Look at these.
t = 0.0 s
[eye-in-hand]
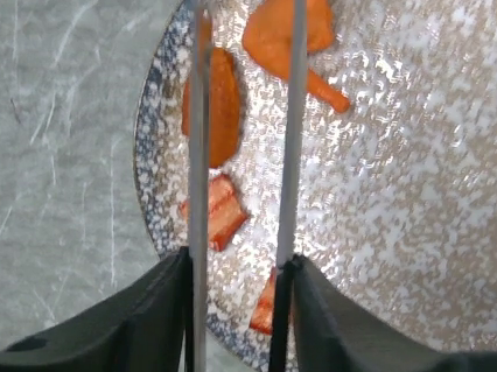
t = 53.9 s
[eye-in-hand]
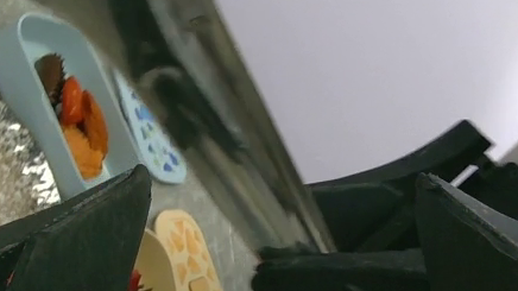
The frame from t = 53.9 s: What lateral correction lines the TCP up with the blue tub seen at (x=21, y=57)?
22.1 cm to the left

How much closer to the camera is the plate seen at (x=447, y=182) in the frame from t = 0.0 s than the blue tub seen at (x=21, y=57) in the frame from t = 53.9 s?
13.8 cm

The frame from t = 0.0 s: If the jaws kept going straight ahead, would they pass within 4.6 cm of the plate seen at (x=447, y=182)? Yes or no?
no

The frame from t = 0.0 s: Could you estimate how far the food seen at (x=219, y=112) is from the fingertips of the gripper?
about 12.4 cm

